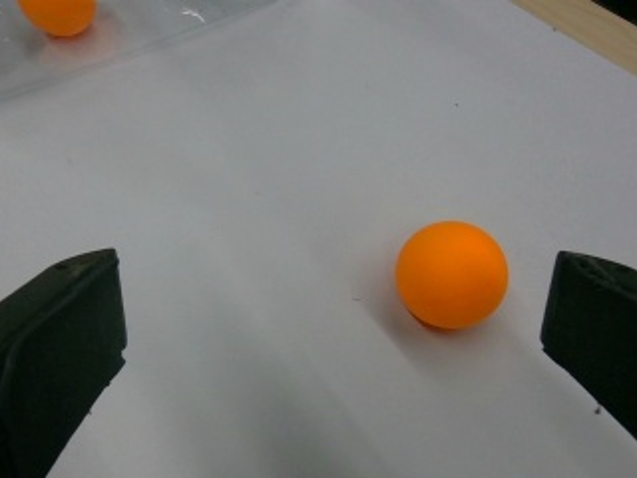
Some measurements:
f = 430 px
| the loose orange ball width (real) | 3.9 centimeters. |
